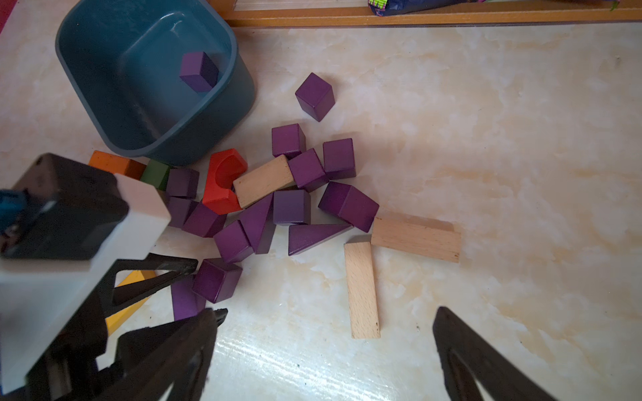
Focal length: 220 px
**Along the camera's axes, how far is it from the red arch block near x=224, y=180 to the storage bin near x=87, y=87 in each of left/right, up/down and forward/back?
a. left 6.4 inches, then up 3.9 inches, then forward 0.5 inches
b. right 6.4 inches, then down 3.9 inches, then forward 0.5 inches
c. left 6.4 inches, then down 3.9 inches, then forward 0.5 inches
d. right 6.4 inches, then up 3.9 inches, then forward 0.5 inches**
a

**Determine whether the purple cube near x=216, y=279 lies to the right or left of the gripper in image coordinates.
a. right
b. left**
b

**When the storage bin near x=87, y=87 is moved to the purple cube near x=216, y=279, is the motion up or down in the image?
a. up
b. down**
b

